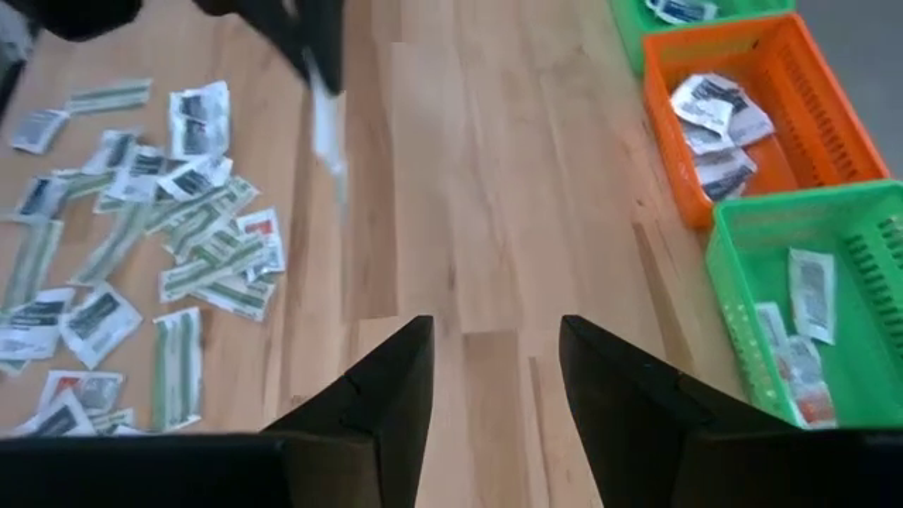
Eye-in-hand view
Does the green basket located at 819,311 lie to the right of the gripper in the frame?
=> yes
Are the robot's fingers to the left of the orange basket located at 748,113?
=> yes
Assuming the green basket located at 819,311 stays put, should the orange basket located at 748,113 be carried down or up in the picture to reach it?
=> down
